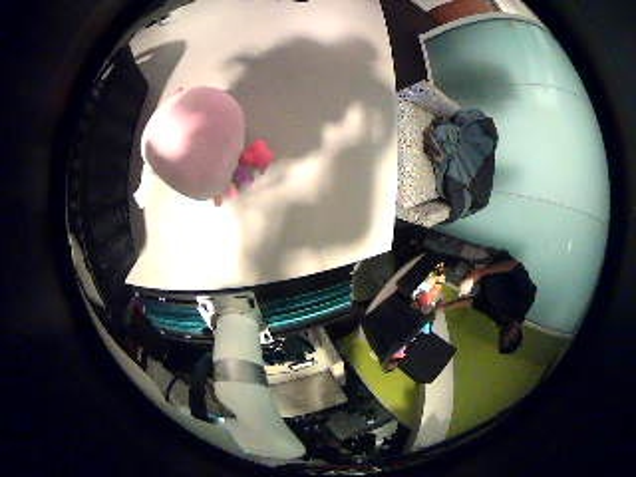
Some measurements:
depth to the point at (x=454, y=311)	117.7 centimetres
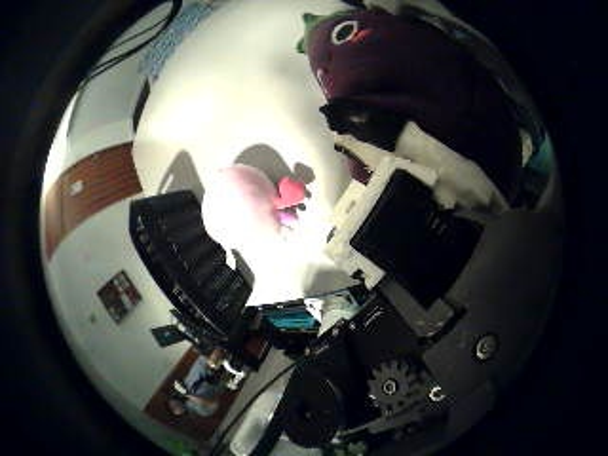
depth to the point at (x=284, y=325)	47.2 centimetres
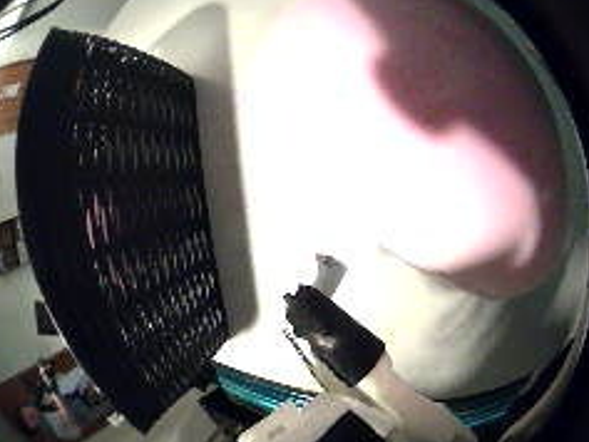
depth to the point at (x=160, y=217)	10.9 centimetres
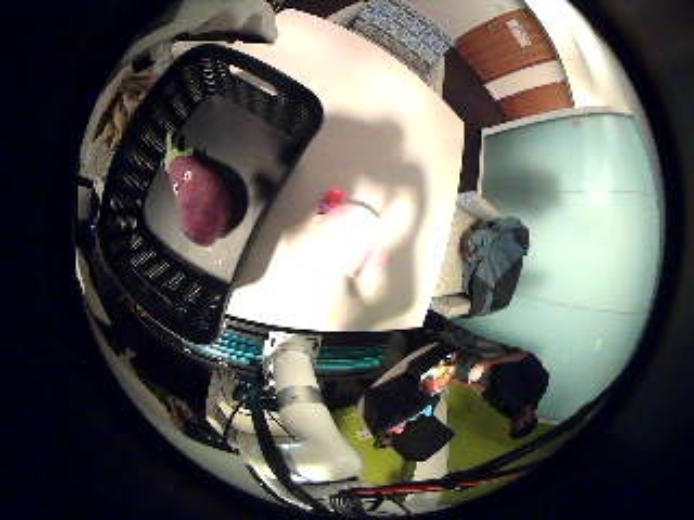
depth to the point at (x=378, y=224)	29.1 centimetres
